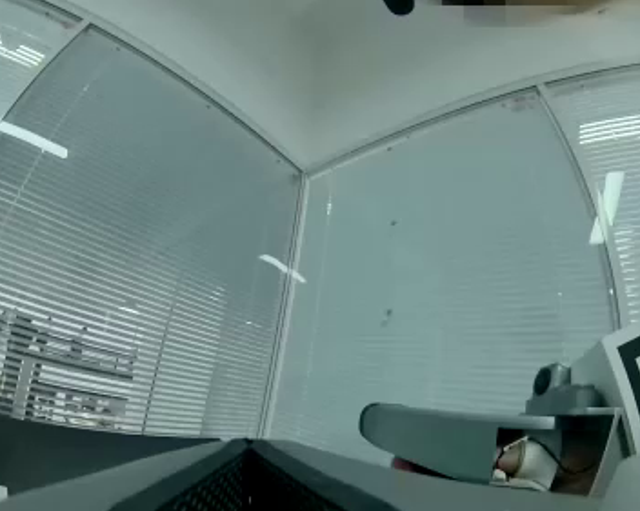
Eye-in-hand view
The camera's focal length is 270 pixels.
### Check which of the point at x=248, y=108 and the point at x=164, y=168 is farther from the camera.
the point at x=248, y=108

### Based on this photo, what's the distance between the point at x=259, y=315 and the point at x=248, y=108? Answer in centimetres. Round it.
about 100 cm

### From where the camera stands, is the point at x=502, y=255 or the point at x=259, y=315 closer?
the point at x=502, y=255

